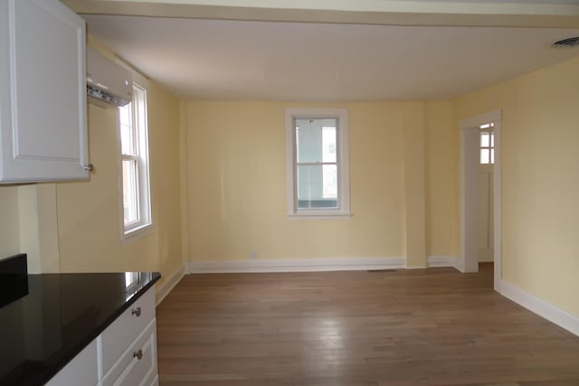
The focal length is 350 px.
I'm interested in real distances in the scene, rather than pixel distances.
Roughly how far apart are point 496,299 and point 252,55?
367 cm

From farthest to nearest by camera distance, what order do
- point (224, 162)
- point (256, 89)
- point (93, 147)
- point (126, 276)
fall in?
point (224, 162) > point (256, 89) > point (93, 147) > point (126, 276)

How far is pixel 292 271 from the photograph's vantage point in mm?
5168

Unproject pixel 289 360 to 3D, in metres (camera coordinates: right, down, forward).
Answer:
(0.00, 1.29, 2.74)

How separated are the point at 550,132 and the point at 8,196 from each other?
14.1ft

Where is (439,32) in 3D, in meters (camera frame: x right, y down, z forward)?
(1.10, -1.18, 2.61)

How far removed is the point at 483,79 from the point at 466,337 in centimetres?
275

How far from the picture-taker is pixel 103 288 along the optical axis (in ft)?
5.56

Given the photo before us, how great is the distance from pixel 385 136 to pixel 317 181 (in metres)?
1.20

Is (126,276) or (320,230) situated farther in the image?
(320,230)

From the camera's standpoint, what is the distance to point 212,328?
3.30m

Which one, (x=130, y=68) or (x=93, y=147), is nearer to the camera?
(x=93, y=147)

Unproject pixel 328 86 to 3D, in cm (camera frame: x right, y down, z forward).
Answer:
(46, -125, 416)

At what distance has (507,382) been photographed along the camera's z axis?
7.96ft

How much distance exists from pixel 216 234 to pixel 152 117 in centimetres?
197

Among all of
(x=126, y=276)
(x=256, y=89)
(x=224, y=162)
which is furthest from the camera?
(x=224, y=162)

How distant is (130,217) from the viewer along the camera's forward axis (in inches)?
139

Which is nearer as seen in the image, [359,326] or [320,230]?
[359,326]

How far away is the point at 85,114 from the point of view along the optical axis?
70.6 inches

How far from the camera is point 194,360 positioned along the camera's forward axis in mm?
2748

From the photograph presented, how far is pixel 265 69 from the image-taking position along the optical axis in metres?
3.46

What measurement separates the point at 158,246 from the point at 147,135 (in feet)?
4.14

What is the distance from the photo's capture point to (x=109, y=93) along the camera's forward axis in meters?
2.43
